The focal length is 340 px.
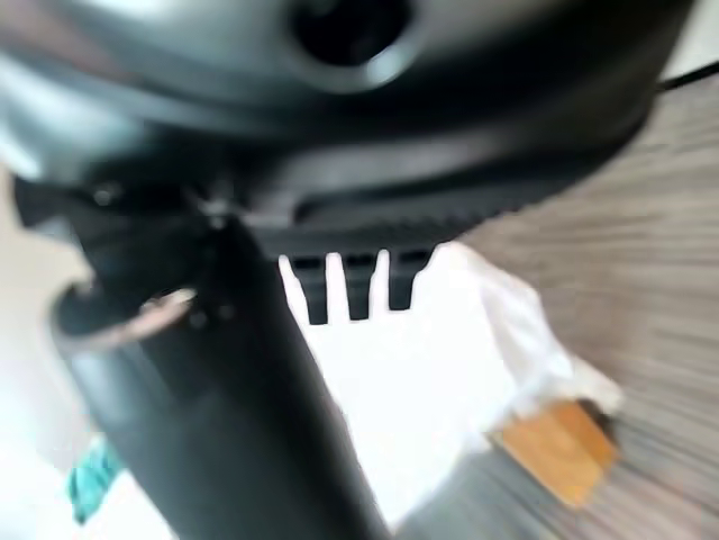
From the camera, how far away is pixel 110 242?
0.11 metres

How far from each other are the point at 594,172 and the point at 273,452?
12.2 cm

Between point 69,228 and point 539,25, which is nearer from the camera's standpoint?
point 539,25

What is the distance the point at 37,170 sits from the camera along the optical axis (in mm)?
63

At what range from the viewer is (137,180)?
0.07 meters

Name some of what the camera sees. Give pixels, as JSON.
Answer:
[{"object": "teal garment", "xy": [90, 483]}]

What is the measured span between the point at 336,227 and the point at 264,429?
0.248 ft

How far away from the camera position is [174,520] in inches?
4.62

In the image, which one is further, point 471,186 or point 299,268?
point 299,268

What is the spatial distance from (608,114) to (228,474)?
13.8cm

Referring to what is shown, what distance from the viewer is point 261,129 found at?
60 mm

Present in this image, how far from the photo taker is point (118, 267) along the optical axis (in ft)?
0.37

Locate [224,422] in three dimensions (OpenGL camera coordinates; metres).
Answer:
(-0.042, -0.045, -0.107)

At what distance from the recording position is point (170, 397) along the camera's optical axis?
10.2cm

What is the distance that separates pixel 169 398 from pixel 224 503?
42 millimetres

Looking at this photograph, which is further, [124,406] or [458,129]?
[124,406]

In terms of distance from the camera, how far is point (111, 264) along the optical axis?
0.372 feet

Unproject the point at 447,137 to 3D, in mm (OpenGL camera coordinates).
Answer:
(17, 27, -63)
